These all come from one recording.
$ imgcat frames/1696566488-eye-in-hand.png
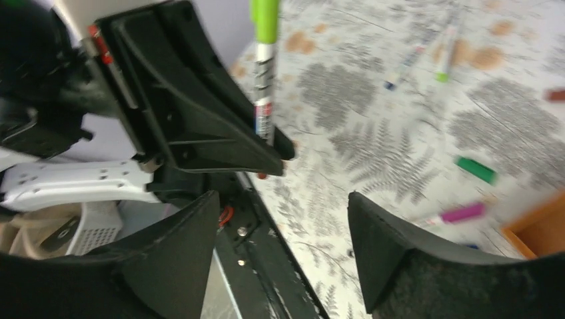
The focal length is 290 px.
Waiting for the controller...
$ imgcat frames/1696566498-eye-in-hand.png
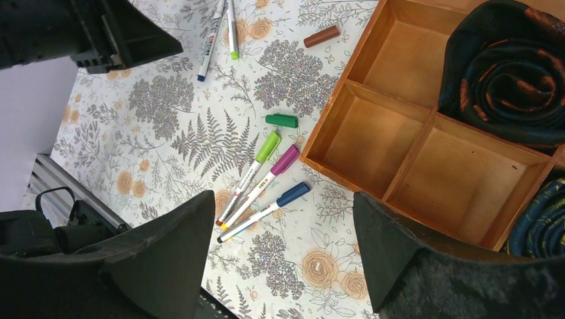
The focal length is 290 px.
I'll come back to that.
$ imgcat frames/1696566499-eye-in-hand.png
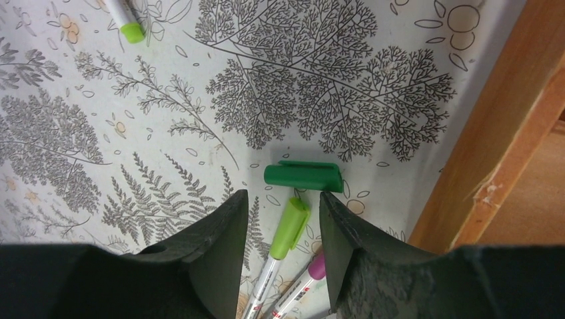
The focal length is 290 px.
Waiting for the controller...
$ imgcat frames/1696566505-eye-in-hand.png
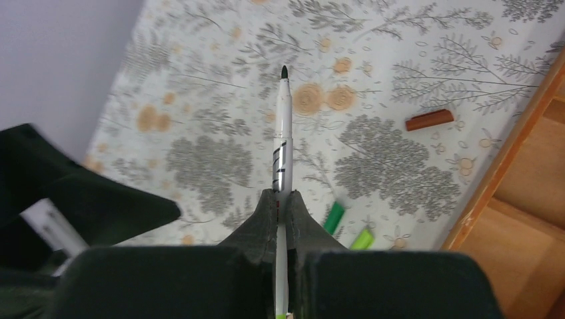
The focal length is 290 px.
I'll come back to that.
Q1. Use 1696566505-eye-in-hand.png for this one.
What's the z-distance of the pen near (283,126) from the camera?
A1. 14.1 cm

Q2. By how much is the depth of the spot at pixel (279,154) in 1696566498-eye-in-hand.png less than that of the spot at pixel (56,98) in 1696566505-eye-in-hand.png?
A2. 14.7 cm

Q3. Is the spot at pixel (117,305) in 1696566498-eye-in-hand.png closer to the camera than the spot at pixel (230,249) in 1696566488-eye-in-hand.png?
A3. yes

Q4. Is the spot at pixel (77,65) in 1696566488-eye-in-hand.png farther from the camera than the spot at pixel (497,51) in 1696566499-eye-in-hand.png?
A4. yes

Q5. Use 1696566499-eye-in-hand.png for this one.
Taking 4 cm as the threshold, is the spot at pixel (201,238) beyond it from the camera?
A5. yes

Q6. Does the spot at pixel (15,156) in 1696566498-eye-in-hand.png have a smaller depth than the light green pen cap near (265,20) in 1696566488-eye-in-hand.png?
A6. no

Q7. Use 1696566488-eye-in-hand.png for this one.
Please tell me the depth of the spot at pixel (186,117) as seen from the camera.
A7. 19.1 cm

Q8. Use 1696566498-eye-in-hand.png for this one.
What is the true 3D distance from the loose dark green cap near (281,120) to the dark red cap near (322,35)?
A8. 10.8 cm

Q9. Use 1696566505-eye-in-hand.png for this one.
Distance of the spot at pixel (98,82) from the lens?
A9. 54.3 cm

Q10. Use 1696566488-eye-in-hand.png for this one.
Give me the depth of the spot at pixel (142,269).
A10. 7.0 cm

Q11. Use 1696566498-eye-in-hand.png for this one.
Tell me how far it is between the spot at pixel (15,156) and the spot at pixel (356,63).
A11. 71.6 cm

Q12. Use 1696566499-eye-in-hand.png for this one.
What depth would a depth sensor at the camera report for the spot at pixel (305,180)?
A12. 14.9 cm

